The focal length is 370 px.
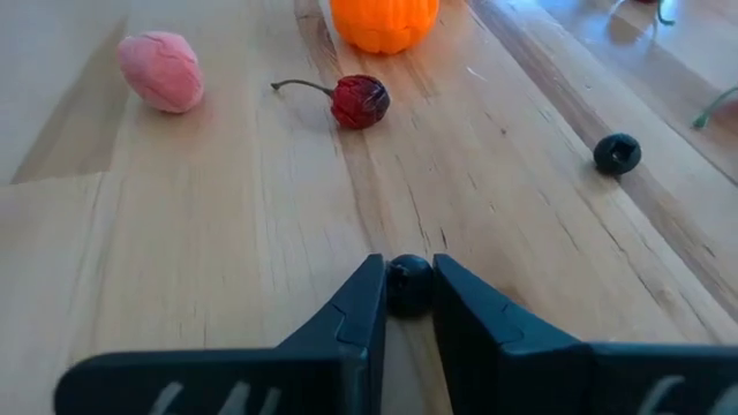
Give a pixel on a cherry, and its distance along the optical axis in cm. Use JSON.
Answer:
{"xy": [360, 100], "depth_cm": 14.5}

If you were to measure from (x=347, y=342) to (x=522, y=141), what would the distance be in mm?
121

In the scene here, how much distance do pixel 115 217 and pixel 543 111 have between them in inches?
6.69

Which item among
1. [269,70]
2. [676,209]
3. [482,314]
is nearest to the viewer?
[482,314]

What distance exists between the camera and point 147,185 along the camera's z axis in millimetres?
133

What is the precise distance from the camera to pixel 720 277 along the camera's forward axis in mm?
112

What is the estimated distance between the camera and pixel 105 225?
122 millimetres

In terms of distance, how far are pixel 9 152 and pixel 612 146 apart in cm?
22.5

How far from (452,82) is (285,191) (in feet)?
0.312

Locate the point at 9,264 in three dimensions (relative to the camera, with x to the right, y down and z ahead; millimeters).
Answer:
(-109, 16, 112)

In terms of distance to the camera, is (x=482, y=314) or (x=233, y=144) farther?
(x=233, y=144)

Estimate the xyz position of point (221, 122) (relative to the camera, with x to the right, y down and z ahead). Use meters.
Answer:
(-0.062, -0.035, 0.153)

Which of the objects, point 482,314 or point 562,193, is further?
point 562,193

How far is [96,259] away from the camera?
114 millimetres

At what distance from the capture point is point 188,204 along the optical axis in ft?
0.419

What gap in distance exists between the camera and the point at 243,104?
0.528 ft

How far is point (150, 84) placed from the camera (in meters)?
0.140

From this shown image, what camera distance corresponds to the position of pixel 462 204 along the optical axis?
0.130 meters

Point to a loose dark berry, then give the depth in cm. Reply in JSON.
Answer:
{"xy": [618, 155], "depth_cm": 14.0}
